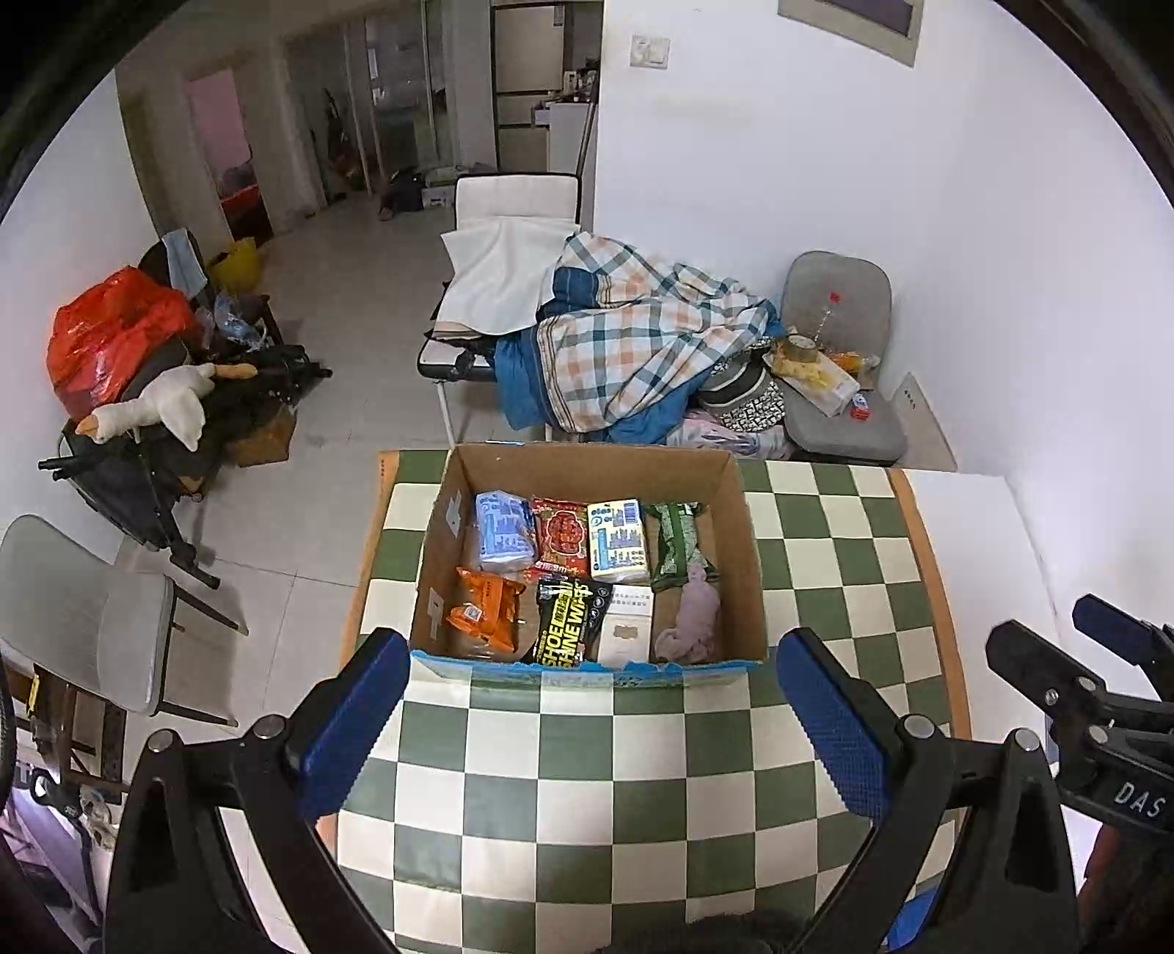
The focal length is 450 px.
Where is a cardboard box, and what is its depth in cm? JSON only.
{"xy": [569, 472], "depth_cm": 52.9}
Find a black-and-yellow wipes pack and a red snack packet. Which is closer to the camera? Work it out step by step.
Black-and-yellow wipes pack: pixel (572, 607), depth ≈ 46.4 cm
Red snack packet: pixel (560, 521), depth ≈ 52.8 cm
Compare the depths: 46.4 < 52.8
Closer to the camera: black-and-yellow wipes pack
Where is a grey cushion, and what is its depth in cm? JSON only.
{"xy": [878, 439], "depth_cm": 104.9}
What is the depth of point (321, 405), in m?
1.629
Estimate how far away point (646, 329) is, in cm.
102.3
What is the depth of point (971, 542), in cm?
56.0
